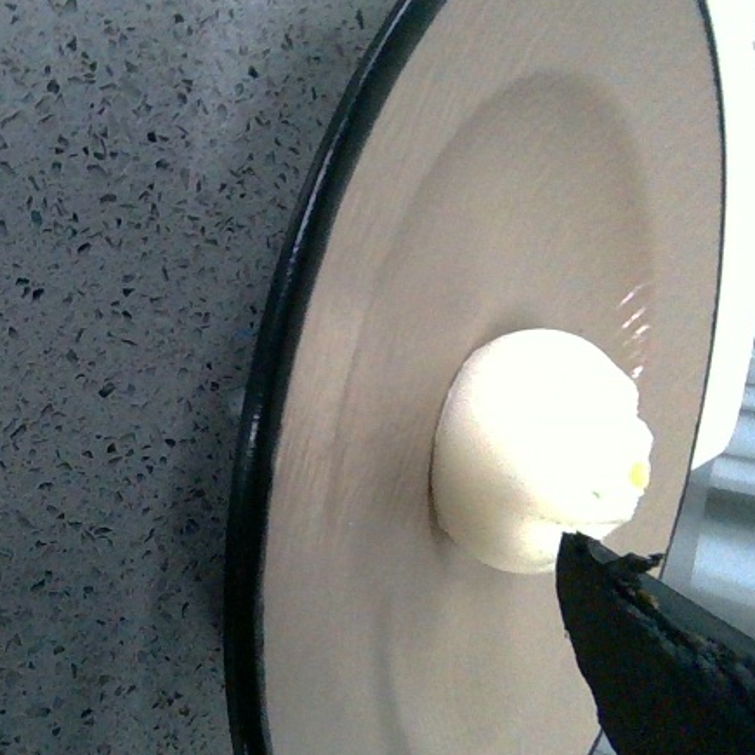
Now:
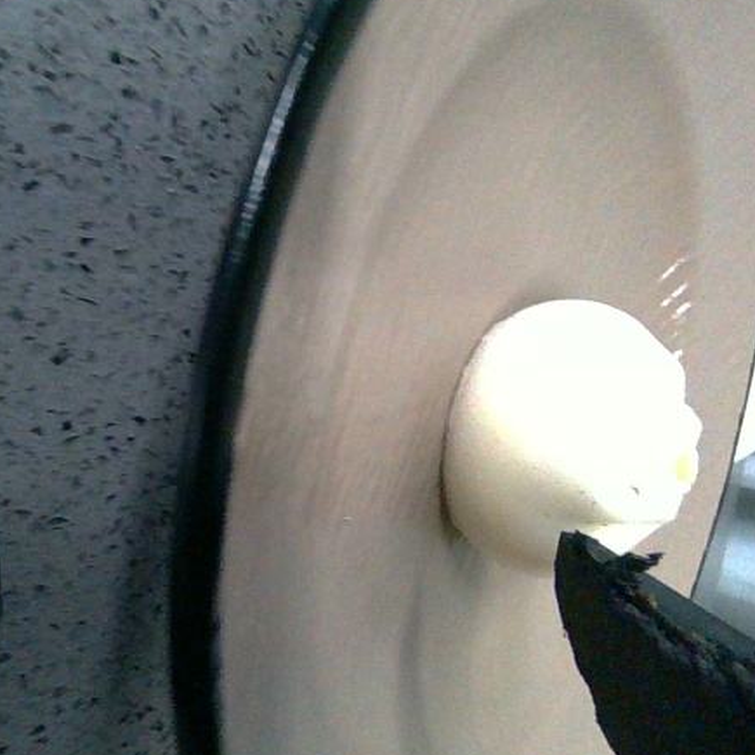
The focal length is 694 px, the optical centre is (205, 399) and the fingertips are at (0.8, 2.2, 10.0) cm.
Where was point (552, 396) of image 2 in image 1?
[526, 415]
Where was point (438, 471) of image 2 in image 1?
[427, 481]
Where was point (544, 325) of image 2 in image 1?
[520, 353]
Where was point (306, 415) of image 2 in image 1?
[322, 437]
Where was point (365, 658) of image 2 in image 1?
[364, 648]
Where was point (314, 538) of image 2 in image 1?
[326, 543]
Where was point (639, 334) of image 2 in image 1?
[598, 359]
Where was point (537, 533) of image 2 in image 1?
[514, 534]
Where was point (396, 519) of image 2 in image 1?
[390, 524]
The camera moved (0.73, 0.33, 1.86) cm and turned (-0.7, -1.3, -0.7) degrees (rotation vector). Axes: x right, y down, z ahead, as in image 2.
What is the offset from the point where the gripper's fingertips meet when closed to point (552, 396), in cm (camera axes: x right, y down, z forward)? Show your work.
In image 1: (526, 415)
Lens distortion: small, but the shift is too small to rely on once the turn is undone
Depth by eye ≈ 12.5 cm
Right of the camera = (x - centre x) * depth / focal length = (552 - 205) * 12.5 / 694 = 6.2 cm
Down from the camera = (y - centre y) * depth / focal length = (396 - 399) * 12.5 / 694 = -0.1 cm
From the fingertips = (right, down, depth) - fingertips = (6.2, -0.1, 12.5) - (0.8, 2.2, 10.0) = (5.4, -2.3, 2.5) cm
Between the fingers? no
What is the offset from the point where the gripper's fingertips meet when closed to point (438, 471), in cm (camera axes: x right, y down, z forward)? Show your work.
In image 1: (427, 481)
Lens distortion: small
Corrected for the turn = (427, 481) rotated by (0.7, 1.3, 0.7) degrees = (443, 476)
Disparity in x = 443 - 438 = 5 px, too small to triangulate
Depth by eye ≈ 14.3 cm
Right of the camera = (x - centre x) * depth / focal length = (438 - 205) * 14.3 / 694 = 4.8 cm
Down from the camera = (y - centre y) * depth / focal length = (471 - 399) * 14.3 / 694 = 1.5 cm
From the fingertips = (right, down, depth) - fingertips = (4.8, 1.5, 14.3) - (0.8, 2.2, 10.0) = (4.0, -0.7, 4.3) cm
Between the fingers? no
